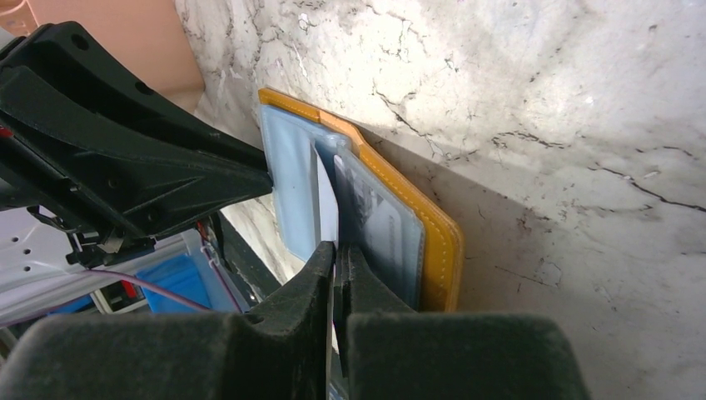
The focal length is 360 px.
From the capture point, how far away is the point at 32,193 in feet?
0.562

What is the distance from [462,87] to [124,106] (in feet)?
0.568

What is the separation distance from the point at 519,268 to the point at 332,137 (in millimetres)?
86

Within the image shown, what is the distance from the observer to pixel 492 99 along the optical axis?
3.69 inches

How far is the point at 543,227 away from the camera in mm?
95

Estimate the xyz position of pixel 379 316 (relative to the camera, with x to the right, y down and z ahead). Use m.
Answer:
(0.002, 0.010, 0.033)

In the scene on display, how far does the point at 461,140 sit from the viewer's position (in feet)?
0.348

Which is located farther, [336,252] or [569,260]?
[336,252]

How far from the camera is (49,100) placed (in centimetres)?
15.3

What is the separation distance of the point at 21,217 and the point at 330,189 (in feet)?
1.379

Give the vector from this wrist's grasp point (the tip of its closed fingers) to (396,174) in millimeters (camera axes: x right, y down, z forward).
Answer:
(21, -28, -24)

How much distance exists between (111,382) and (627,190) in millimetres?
92

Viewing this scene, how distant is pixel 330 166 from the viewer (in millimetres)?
152

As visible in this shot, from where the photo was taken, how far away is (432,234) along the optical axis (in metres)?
0.112

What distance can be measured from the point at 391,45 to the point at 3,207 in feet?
0.733

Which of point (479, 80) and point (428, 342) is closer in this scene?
point (428, 342)

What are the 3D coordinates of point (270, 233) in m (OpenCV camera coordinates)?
(-0.068, 0.025, 0.289)

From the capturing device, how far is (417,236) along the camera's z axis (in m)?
0.115

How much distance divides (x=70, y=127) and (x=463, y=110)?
0.544 ft

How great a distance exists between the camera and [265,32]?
0.582 feet

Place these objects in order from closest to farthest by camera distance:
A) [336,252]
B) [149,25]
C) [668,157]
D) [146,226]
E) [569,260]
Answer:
[668,157] < [569,260] < [336,252] < [146,226] < [149,25]

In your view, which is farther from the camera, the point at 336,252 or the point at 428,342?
the point at 336,252

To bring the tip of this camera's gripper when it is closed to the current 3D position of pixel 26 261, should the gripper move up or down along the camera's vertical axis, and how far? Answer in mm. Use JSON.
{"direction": "down", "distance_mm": 44}

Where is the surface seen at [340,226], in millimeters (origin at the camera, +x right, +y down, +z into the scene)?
(-6, 10, 156)

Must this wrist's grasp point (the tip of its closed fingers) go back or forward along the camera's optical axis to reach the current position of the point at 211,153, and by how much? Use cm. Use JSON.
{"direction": "forward", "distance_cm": 5.6}

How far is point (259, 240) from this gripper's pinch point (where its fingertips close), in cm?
19.2

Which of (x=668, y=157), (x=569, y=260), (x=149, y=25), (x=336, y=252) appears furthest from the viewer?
(x=149, y=25)
